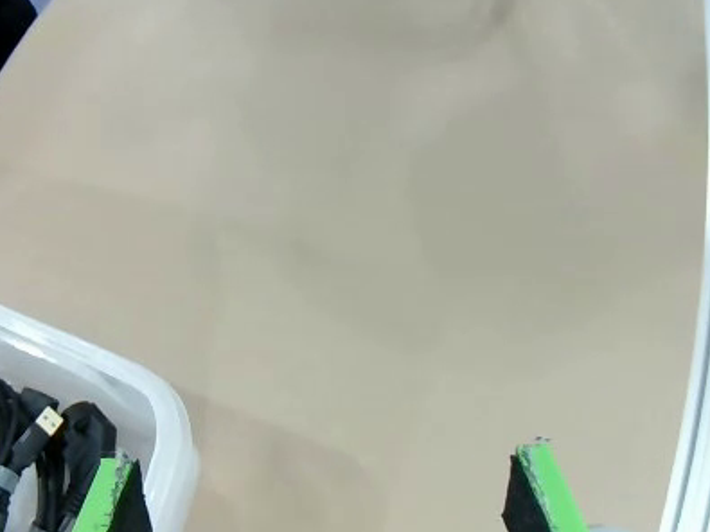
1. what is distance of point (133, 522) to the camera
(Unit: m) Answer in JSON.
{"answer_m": 0.122}
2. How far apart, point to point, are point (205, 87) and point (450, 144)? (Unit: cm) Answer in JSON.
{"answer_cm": 19.4}
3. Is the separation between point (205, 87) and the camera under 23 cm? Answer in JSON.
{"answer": false}
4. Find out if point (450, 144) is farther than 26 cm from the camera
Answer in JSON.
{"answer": true}
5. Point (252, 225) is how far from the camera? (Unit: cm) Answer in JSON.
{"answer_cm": 43.8}
